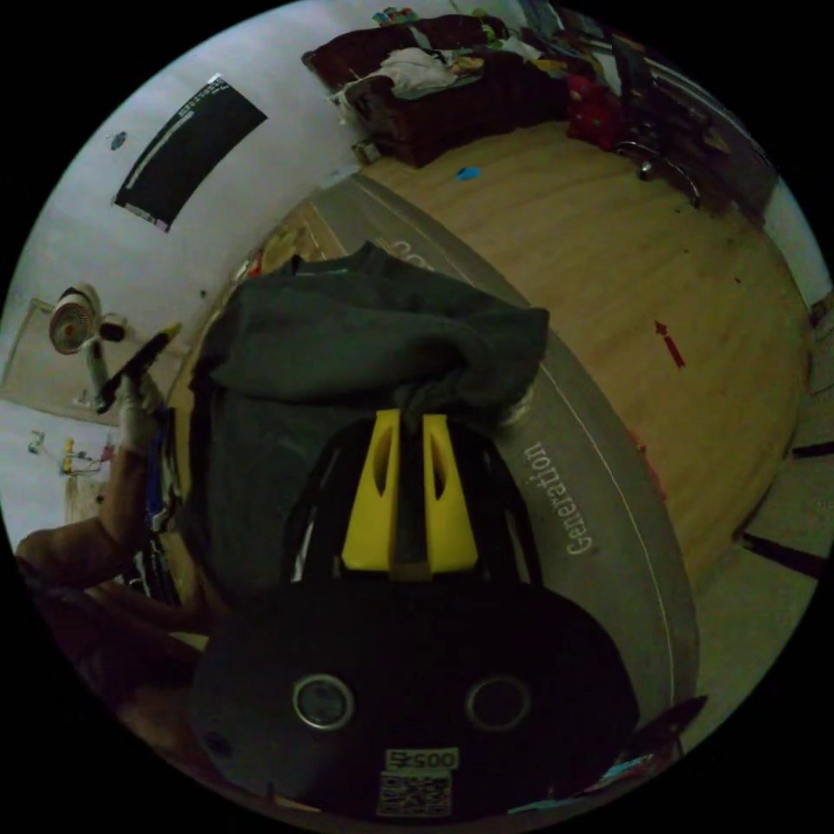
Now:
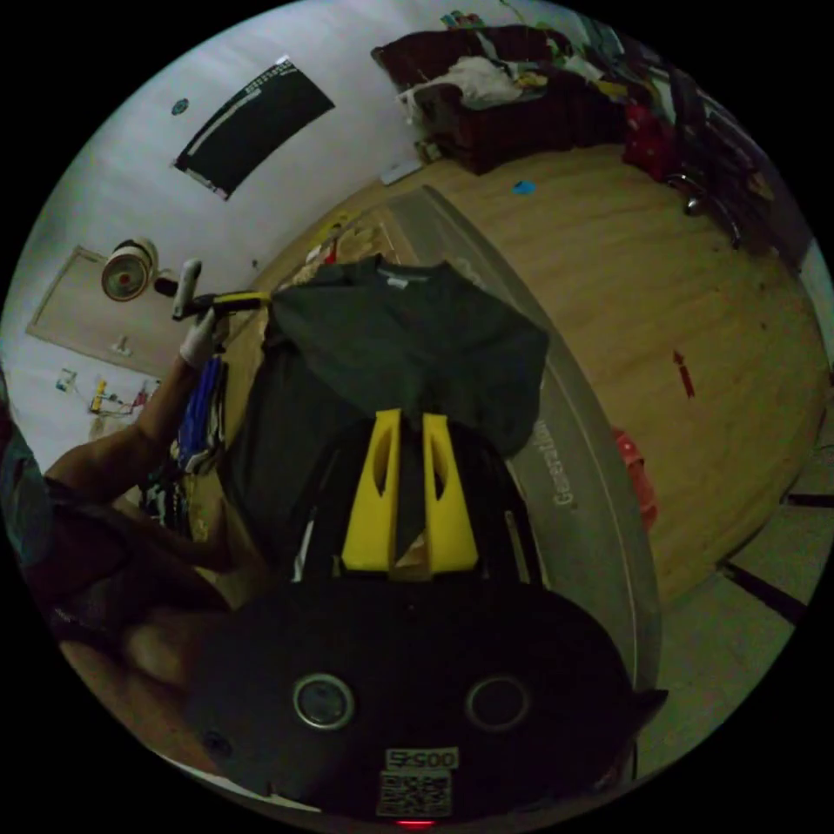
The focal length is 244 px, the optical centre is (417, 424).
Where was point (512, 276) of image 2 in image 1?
[465, 251]
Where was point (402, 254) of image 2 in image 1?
[329, 250]
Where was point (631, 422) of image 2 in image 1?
[624, 405]
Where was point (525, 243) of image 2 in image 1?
[477, 228]
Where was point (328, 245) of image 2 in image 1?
[255, 258]
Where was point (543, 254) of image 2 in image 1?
[499, 237]
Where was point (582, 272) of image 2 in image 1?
[544, 249]
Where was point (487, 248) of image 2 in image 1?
[430, 225]
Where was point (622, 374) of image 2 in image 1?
[605, 354]
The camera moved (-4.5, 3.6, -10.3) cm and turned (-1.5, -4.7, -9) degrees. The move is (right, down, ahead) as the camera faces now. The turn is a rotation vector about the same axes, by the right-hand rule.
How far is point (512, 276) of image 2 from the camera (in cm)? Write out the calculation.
In image 1: (465, 251)
Lens distortion: too large to triangulate
Depth by eye ≈ 37.9 cm
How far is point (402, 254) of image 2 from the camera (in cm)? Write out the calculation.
In image 1: (329, 250)
Lens distortion: too large to triangulate
Depth by eye ≈ 46.6 cm
